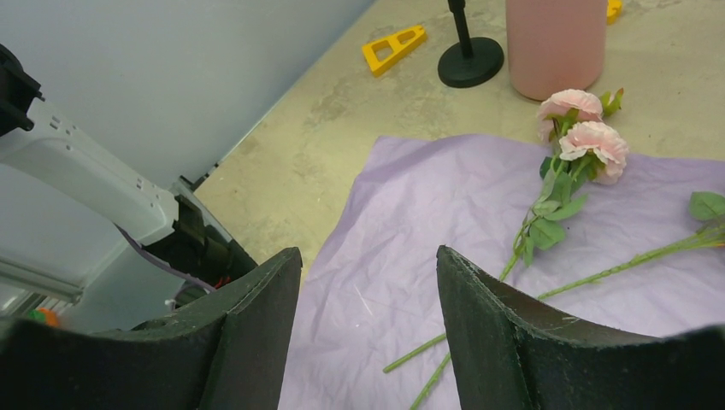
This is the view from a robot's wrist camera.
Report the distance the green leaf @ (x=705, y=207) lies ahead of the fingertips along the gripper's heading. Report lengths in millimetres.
approx. 168 mm
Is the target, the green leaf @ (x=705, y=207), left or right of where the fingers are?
right
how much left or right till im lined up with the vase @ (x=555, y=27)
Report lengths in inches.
right: 8.8 in
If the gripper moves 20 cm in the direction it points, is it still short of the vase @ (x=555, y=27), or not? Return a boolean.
true
